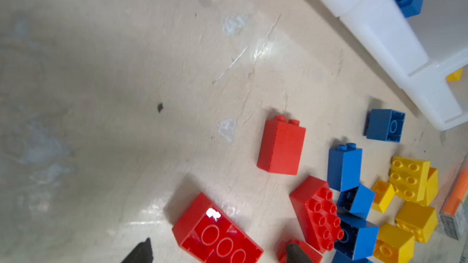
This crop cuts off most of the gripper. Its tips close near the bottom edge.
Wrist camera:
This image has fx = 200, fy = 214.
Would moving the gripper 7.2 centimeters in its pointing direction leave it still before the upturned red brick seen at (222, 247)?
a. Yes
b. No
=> b.
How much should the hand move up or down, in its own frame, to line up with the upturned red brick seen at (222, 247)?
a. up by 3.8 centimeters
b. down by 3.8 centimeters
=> b.
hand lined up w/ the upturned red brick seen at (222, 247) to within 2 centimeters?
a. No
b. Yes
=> a.
